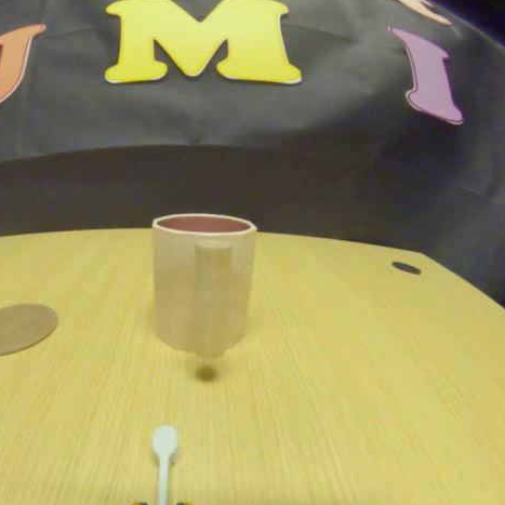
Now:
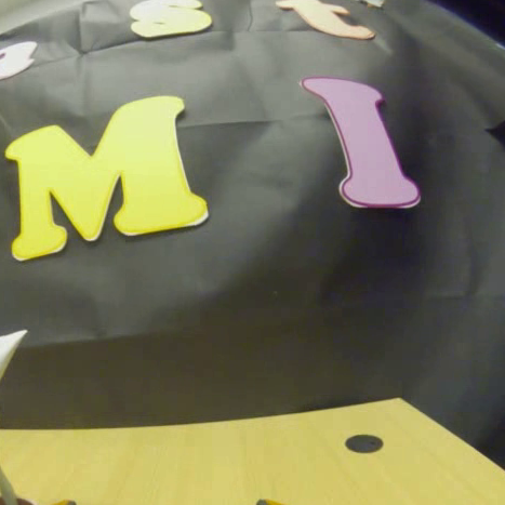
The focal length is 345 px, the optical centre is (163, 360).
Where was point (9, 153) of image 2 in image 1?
[110, 9]
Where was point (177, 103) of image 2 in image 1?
[282, 7]
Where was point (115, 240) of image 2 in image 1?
[215, 80]
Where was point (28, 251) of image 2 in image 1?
[124, 76]
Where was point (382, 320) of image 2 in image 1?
[419, 190]
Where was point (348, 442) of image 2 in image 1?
[394, 264]
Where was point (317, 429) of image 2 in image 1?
[366, 251]
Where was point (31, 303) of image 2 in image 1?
[123, 114]
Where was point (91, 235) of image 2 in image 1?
[192, 72]
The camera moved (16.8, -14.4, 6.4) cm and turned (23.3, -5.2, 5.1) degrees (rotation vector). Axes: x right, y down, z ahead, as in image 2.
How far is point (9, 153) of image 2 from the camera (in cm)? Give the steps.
Same point in image 1: (110, 9)
Lens distortion: too large to triangulate
Depth ≈ 50.9 cm
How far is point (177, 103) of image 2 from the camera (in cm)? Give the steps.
Same point in image 1: (282, 7)
Lens distortion: too large to triangulate
Depth ≈ 42.8 cm
